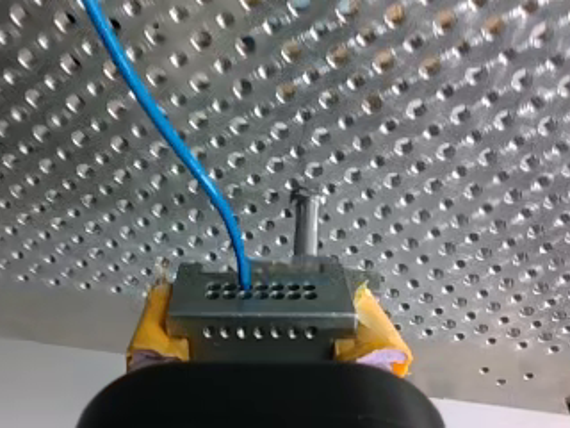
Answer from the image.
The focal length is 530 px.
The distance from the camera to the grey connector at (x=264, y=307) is 127 millimetres.
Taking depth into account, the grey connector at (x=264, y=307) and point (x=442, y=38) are 159 millimetres apart.
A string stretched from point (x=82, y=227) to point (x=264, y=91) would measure 139 millimetres.
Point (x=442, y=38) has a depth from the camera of 232 millimetres.
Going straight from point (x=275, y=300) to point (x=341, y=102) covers 145 millimetres.
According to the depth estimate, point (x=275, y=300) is 130 millimetres from the camera.
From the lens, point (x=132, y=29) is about 236 millimetres away.
